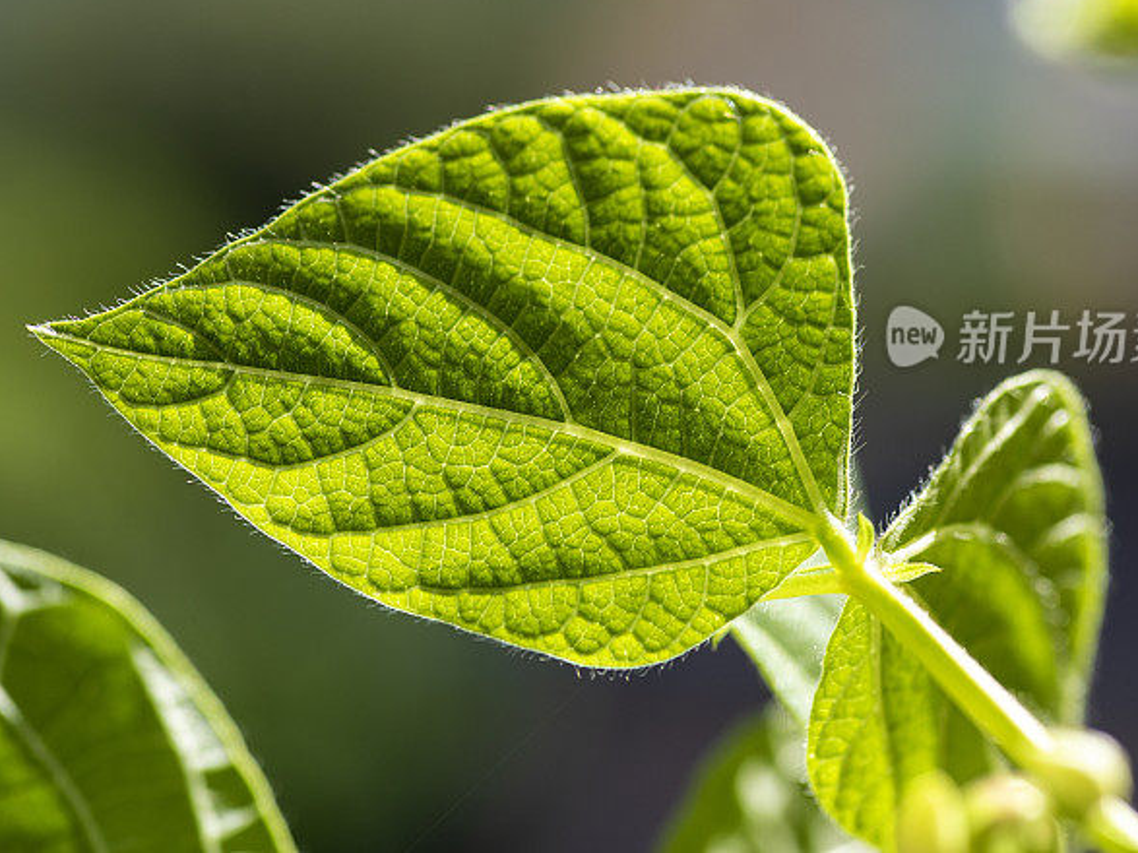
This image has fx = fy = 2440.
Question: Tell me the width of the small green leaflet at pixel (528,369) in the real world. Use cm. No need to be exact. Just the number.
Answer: 4

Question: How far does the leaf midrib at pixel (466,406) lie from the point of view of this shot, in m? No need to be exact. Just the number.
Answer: 0.16

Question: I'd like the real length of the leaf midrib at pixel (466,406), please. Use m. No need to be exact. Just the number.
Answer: 0.05

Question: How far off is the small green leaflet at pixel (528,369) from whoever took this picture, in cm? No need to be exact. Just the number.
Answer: 16

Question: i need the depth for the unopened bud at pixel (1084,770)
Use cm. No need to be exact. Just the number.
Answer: 15

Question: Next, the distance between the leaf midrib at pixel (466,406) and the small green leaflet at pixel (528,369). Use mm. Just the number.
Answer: 5

